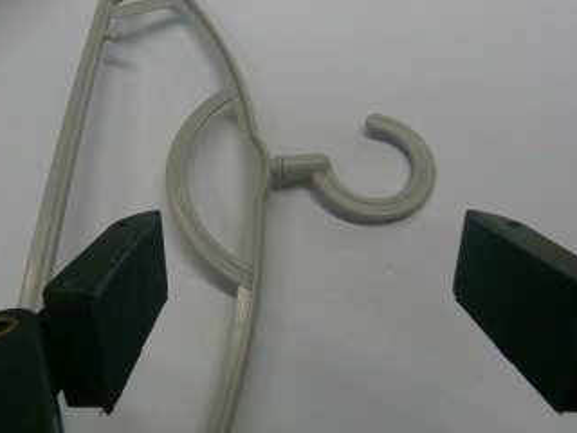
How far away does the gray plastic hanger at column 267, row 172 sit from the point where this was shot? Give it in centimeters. Approximately 20.6 cm
